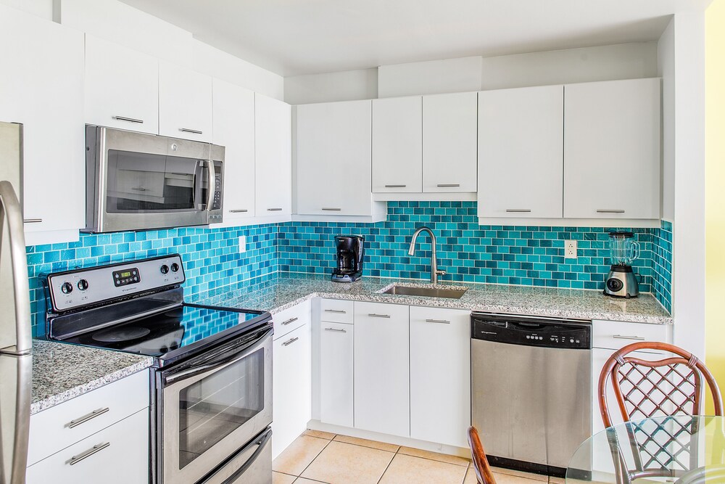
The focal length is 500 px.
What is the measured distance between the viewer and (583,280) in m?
3.17

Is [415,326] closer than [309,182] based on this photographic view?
Yes

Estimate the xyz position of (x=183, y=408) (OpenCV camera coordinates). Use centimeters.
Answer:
(-70, 65, 198)

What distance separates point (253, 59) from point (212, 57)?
1.09ft

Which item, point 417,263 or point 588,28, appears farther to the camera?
point 417,263

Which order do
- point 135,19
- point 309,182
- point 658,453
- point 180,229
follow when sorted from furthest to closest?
point 309,182 → point 180,229 → point 135,19 → point 658,453

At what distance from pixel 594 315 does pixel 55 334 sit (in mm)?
2506

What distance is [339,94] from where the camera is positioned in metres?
3.61

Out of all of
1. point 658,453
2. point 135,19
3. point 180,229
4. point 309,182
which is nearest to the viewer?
point 658,453

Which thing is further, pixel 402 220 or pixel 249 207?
pixel 402 220

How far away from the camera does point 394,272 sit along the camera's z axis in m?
3.61

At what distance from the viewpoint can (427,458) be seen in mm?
2914

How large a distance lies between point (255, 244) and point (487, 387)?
1.87 meters

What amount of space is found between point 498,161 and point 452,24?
32.7 inches

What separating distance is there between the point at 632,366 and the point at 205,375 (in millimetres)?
1716

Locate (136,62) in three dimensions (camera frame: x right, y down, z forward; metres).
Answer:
(-0.99, -0.79, 2.22)

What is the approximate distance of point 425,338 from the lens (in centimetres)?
290

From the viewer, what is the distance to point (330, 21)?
2.60 metres

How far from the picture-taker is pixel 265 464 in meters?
2.51

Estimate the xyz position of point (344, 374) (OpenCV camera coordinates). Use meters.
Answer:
(-0.11, 0.81, 3.11)

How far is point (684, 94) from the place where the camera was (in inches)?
97.7

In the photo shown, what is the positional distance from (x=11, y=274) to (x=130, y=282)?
141 centimetres

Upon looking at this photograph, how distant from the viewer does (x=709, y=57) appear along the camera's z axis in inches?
109
